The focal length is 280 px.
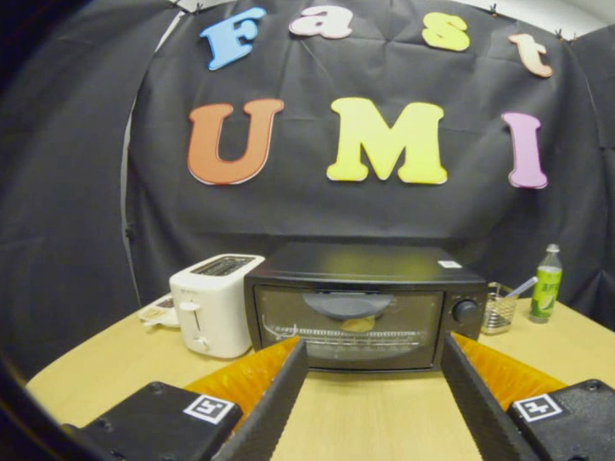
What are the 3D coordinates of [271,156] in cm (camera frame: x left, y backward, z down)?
(11.5, -79.7, -24.7)

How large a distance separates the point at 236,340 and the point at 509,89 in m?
1.22

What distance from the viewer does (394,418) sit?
0.863 ft

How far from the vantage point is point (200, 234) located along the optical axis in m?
0.82

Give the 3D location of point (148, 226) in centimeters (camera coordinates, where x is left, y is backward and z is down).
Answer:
(56.1, -85.2, -2.3)

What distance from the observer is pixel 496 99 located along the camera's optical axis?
2.366 feet

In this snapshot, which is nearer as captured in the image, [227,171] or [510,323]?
[510,323]

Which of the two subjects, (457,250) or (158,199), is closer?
(457,250)

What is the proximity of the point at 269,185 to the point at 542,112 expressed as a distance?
1.02m

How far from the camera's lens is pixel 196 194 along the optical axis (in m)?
0.82

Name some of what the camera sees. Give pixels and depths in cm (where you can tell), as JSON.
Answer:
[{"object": "counter", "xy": [369, 425], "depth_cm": 25.6}, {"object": "wire holder", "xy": [499, 308]}, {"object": "toaster oven", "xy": [365, 306], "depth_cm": 34.6}, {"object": "knob", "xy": [464, 310], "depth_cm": 30.9}, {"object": "green bottle", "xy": [547, 283], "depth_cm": 42.4}, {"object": "white pop-up toaster", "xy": [212, 304], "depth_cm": 41.0}]

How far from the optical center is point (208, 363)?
41.4 centimetres

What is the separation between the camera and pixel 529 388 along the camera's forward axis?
0.06 m

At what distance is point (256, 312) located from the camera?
37.7cm

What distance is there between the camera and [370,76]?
794 mm

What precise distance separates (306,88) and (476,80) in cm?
62.3

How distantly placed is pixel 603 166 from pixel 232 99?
4.746 ft

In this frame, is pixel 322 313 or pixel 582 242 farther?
pixel 582 242
